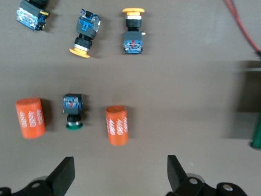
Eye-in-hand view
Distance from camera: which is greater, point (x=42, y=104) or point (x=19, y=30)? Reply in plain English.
Point (x=42, y=104) is the farther one.

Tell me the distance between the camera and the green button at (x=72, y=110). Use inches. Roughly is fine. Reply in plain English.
Approximately 13in.

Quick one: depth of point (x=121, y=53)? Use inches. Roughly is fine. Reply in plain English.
About 13in.

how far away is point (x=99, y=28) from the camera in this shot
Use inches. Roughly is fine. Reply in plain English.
Approximately 12in.

